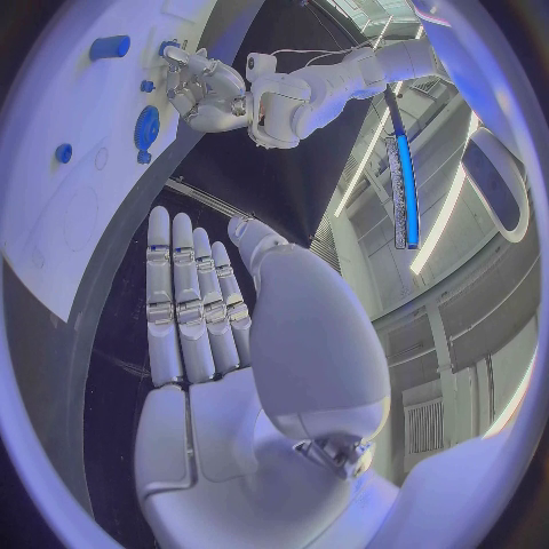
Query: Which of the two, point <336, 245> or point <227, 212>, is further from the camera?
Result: point <336, 245>
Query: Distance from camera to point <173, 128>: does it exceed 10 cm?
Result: yes
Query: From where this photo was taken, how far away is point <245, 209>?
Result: 113.7 cm
